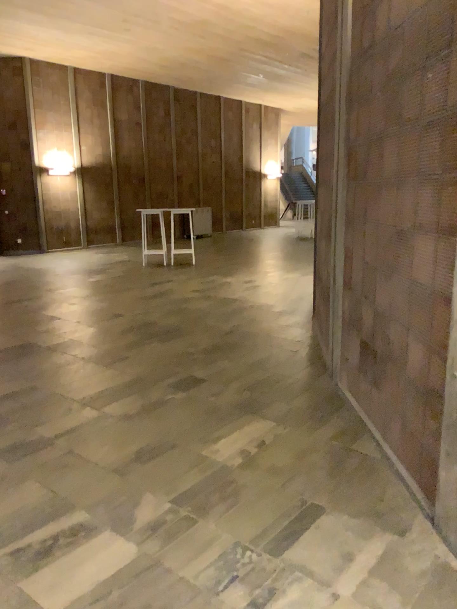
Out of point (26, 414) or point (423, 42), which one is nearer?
point (423, 42)

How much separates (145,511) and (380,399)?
57.6 inches

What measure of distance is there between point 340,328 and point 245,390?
34.3 inches

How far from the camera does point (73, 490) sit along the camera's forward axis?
2.63 metres

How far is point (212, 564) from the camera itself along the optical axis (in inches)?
82.6

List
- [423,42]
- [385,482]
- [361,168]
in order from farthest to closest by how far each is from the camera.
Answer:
1. [361,168]
2. [385,482]
3. [423,42]

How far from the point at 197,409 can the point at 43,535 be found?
4.76ft

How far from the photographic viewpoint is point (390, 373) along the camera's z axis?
9.22 feet

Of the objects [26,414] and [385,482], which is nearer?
[385,482]

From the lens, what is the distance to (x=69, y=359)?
460 centimetres

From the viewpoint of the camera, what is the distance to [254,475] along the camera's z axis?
2.73 metres

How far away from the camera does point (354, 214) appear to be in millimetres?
3434

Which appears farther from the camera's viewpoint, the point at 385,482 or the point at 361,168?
the point at 361,168

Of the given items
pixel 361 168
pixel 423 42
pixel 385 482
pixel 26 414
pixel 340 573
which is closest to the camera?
pixel 340 573

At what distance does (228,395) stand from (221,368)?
54 centimetres

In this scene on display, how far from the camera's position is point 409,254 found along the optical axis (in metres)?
2.51

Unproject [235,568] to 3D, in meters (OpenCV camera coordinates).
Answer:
(0.03, 1.09, 2.07)

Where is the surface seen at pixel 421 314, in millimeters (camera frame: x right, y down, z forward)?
(903, 53, 2371)

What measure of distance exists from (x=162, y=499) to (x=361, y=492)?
3.33 feet

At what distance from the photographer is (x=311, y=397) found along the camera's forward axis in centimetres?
375

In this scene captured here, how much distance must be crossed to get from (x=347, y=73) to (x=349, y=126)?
356mm

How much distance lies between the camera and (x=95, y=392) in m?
3.87

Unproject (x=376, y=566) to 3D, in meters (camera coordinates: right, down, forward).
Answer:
(0.60, 1.08, 2.06)
